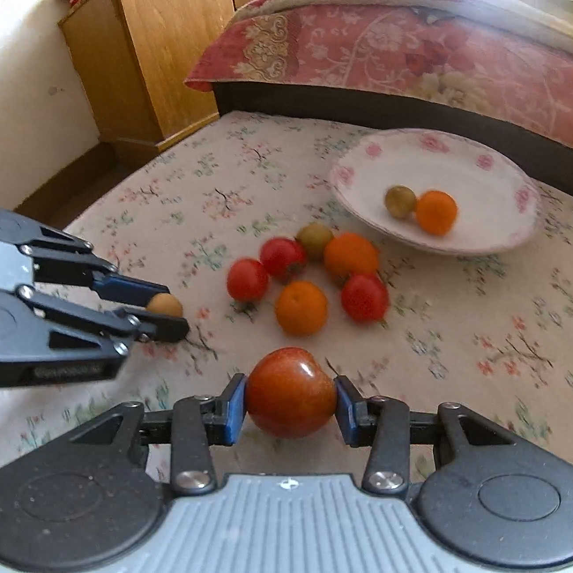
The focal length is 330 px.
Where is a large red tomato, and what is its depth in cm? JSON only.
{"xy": [290, 392], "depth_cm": 12.0}
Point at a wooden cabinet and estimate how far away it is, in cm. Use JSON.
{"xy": [162, 65], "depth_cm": 62.1}
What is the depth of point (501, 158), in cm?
23.9
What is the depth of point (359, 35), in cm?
28.4
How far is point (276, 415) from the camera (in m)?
0.121
